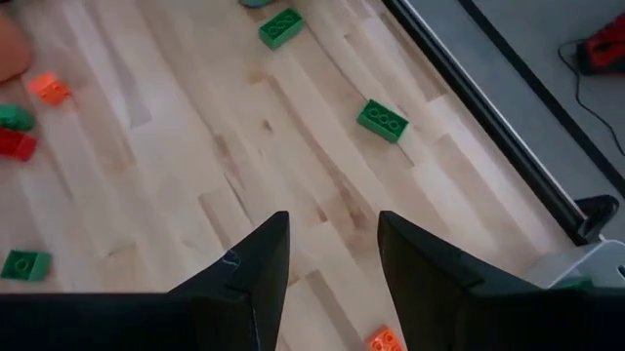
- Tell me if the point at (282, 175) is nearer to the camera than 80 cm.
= yes
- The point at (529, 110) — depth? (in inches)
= 58.2
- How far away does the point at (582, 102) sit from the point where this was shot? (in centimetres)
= 151.2
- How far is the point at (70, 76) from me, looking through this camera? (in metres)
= 0.442
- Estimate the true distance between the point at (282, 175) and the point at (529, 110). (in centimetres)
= 152.5
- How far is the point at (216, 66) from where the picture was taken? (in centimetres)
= 46.6
